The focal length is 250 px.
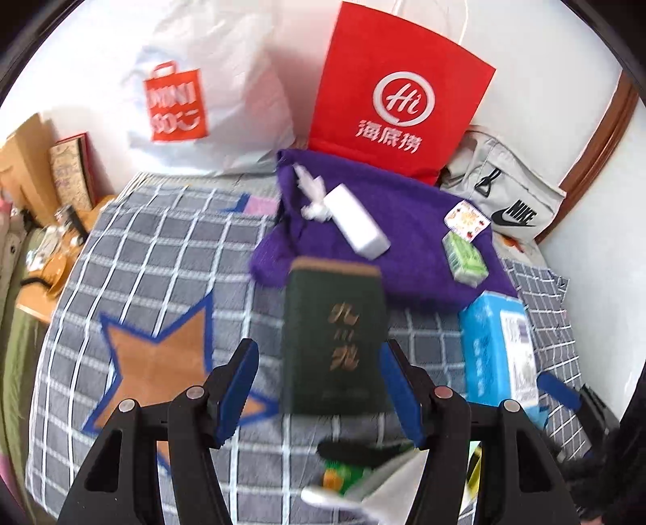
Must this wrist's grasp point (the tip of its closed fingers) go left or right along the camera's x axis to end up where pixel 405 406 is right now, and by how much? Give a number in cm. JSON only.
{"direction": "right", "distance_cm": 3.1}

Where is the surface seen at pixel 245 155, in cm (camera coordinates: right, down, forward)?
(-9.6, -16.3, 28.4)

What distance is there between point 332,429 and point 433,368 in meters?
0.128

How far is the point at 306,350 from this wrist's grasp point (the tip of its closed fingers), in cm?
3.3

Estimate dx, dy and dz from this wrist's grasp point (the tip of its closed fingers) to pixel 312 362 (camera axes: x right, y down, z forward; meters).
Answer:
(-0.004, 0.019, 0.026)

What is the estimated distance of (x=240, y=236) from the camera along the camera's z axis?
26.9 centimetres

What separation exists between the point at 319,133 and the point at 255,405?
352mm

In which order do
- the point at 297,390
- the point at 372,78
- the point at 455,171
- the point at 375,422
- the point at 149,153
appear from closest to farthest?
the point at 297,390
the point at 375,422
the point at 372,78
the point at 149,153
the point at 455,171

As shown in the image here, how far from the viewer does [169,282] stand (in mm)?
222

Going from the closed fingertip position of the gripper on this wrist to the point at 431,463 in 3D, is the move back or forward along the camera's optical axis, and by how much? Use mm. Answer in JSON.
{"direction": "back", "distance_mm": 85}

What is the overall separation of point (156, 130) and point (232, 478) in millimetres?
375

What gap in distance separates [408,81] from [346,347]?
1.071 feet

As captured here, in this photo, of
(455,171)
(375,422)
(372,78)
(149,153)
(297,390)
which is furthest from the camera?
(455,171)

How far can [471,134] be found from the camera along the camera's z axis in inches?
12.45

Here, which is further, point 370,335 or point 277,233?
point 277,233

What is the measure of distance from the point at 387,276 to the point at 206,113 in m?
0.262

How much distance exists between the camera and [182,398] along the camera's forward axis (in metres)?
0.067

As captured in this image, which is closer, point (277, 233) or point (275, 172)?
point (277, 233)

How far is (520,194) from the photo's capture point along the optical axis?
336mm

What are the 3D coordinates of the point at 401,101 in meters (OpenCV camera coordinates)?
(0.111, -0.242, 0.259)

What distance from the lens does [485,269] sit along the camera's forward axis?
0.291 m

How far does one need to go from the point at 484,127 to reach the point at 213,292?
479mm

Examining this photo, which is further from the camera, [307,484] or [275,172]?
[275,172]

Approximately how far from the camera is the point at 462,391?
0.747ft

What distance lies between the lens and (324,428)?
0.186 m

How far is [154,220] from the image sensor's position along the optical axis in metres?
0.251

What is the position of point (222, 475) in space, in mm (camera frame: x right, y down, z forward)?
(-78, 158, 143)
